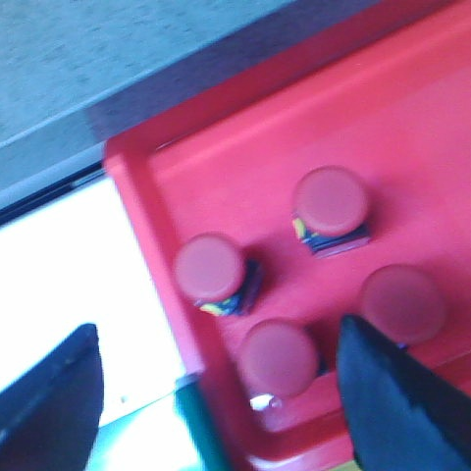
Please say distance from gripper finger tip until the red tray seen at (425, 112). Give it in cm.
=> 27.4 cm
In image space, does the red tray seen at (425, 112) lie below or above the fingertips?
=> above
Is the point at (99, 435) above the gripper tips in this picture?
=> no
